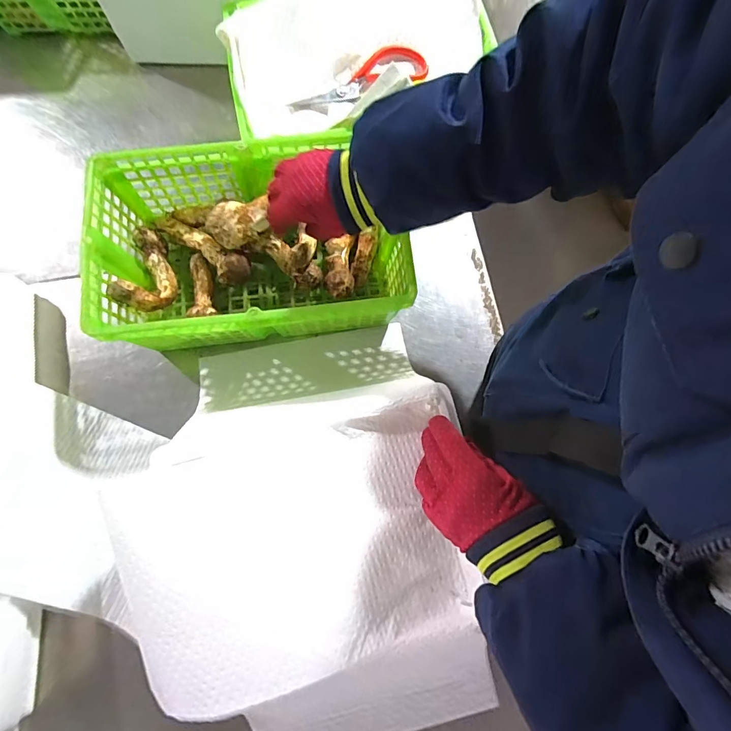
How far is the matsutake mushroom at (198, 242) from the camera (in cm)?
49.7
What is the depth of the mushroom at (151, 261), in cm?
48.0
